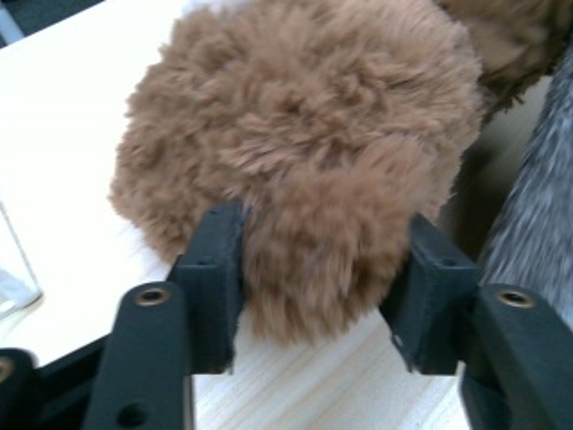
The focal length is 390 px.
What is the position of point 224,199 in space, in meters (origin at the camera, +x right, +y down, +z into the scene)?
(-0.018, -0.004, 0.112)

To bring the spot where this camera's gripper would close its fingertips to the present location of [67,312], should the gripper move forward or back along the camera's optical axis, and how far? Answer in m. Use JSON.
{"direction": "forward", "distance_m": 0.066}

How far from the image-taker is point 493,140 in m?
0.224

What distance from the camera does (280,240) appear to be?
95 millimetres

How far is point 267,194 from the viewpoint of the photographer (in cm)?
10.2

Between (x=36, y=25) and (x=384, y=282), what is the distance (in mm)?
1926

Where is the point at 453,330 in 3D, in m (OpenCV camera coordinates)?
(0.034, 0.023, 0.080)

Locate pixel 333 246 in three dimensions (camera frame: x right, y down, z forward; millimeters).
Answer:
(11, 7, 91)

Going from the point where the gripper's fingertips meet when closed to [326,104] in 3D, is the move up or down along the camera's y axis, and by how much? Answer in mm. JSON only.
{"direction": "up", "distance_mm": 38}

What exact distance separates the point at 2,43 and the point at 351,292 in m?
1.879

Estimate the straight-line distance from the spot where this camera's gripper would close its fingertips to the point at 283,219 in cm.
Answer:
2.1

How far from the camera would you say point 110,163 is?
0.229 meters

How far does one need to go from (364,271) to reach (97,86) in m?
0.257

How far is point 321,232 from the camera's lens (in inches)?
3.64

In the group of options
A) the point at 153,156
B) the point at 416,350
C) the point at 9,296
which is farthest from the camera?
the point at 9,296

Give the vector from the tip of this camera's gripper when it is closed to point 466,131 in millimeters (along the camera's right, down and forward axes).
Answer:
(49, -33, 7)

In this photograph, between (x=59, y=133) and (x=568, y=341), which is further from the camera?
(x=59, y=133)

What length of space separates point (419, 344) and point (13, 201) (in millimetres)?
232

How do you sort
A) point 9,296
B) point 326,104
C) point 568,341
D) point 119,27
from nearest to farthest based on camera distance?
point 568,341 < point 326,104 < point 9,296 < point 119,27

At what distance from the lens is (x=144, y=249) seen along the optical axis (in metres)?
0.196

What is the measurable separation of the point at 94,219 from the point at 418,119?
17.5 cm

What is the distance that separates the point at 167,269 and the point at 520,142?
0.205 meters

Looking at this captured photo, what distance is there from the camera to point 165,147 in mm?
135

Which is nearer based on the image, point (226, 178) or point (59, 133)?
point (226, 178)

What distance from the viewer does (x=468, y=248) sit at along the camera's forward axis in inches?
7.39

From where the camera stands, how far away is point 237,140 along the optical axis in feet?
0.369
